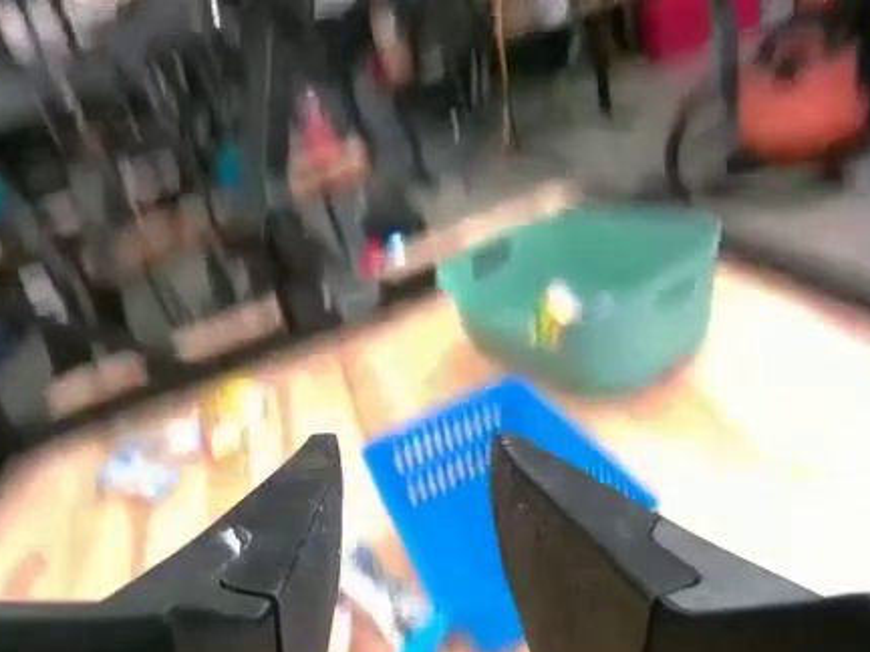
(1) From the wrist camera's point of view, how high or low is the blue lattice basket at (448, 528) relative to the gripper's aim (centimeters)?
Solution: Down by 18.3 centimeters.
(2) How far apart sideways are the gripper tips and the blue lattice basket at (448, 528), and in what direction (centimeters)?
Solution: Right by 3.8 centimeters.
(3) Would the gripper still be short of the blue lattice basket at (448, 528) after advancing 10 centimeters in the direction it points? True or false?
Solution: True.
